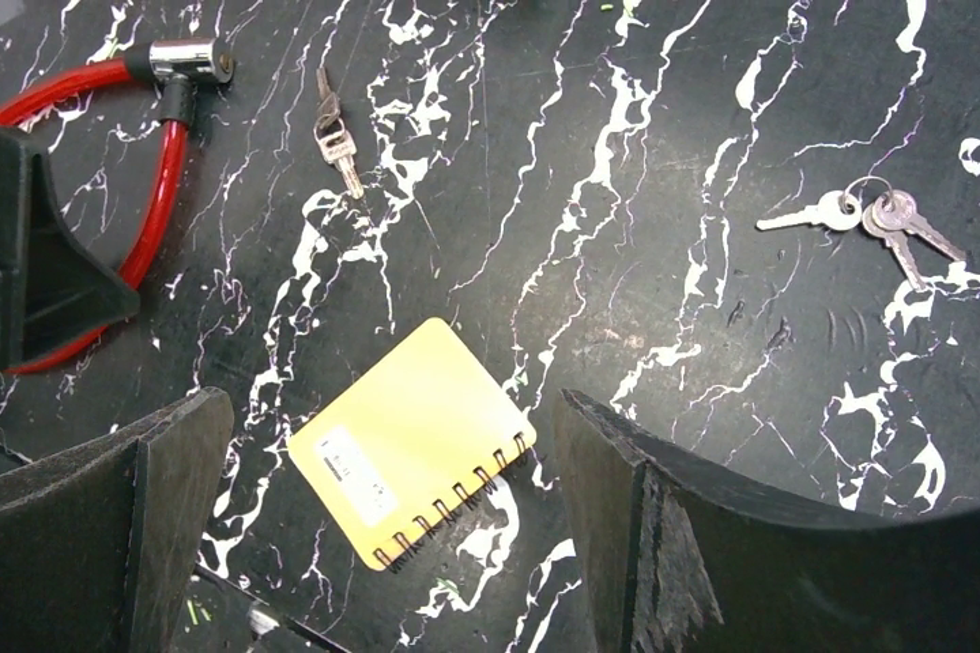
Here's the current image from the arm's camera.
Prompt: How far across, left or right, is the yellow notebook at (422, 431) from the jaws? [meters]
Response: Right 0.011 m.

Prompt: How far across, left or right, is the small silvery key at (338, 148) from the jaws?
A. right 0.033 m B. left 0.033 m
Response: B

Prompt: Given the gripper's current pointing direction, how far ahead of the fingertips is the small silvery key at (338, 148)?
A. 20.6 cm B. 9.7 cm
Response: A

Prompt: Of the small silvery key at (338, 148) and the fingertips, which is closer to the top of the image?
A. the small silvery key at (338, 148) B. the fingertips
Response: A

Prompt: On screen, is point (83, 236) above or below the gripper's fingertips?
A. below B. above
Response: B

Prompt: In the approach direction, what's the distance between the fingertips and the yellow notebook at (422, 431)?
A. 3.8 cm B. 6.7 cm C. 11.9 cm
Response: B

